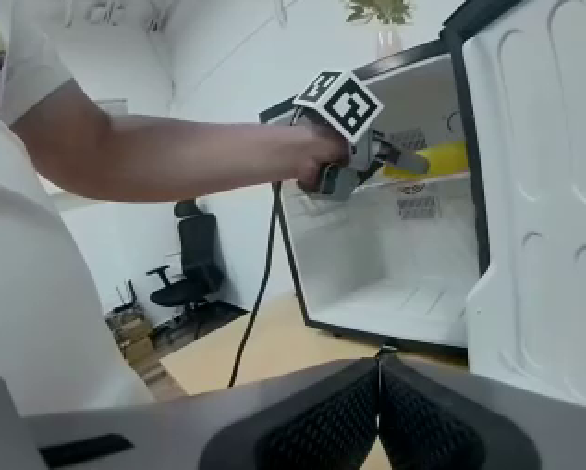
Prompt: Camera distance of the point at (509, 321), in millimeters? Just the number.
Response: 227

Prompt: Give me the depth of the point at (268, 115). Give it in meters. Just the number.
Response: 0.528

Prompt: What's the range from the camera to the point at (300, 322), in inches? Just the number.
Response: 27.5

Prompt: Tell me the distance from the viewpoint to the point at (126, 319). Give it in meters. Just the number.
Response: 2.476

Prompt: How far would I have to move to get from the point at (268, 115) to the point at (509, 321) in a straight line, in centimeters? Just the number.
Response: 51.9

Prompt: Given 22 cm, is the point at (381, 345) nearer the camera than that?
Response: Nope.

